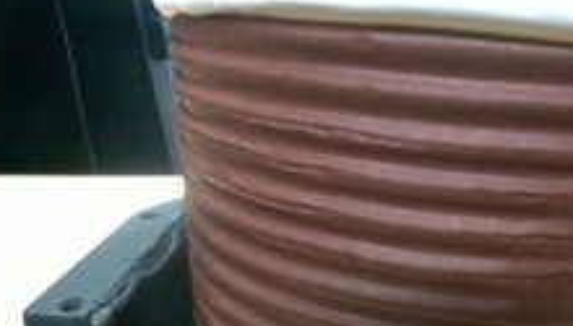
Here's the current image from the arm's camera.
whats closer to the camera the spot at pixel (69,32) or the spot at pixel (105,254)
Looking at the spot at pixel (69,32) and the spot at pixel (105,254), what sits nearer the lens is the spot at pixel (105,254).
How far away does the spot at pixel (24,181) sit from the point where this was shot? Give it in centimetres.
The distance between the lens and the spot at pixel (24,181) is 44.8 cm.
I need to know which is nearer the camera, the spot at pixel (376,50) or the spot at pixel (9,29).
Comparing how far the spot at pixel (376,50) and the spot at pixel (9,29) are from the camera, the nearer is the spot at pixel (376,50).
Depth of the spot at pixel (22,228) from the viewer? Give it in centimetres.
The camera is separated from the spot at pixel (22,228) by 37.5 cm.
Does the gap between the lens and the spot at pixel (196,155) exceed 3.7 cm? (yes/no)
yes
